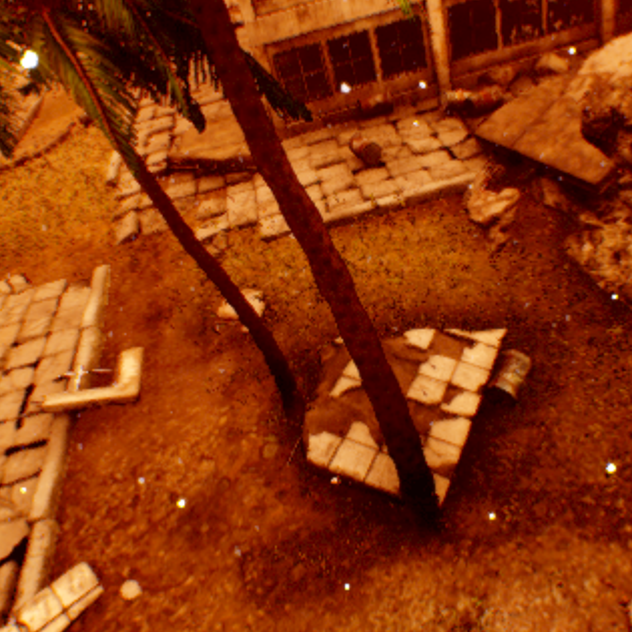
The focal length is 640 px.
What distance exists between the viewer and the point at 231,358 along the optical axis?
42.8ft

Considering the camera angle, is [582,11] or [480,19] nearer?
[582,11]

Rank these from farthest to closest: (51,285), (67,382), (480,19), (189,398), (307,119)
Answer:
(480,19)
(51,285)
(67,382)
(189,398)
(307,119)

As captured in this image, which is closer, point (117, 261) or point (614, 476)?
point (614, 476)

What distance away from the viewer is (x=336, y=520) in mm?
9361

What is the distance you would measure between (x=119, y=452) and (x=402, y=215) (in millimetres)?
7622

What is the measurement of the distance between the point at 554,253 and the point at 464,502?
5.65 m

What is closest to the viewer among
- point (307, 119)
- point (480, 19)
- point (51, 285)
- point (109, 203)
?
point (307, 119)

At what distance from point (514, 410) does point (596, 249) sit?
4139 millimetres

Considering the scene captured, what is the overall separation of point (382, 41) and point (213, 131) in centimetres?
787

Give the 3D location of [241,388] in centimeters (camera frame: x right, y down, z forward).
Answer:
(-137, 129, 1215)

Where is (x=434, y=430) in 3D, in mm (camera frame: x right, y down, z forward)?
(1802, 1693, 9835)

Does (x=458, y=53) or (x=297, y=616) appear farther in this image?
(x=458, y=53)

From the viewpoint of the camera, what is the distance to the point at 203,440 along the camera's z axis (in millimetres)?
11327

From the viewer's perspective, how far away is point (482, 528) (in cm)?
881

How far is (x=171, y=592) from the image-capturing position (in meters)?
9.43

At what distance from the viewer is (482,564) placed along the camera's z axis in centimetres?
836

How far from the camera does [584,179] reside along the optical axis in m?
12.5

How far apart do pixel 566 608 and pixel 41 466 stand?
9.04 metres

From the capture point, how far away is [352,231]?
46.9 feet

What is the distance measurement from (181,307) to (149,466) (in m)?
4.35

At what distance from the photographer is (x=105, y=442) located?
12.1m

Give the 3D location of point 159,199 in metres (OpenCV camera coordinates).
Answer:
(-1.94, -1.48, 7.98)
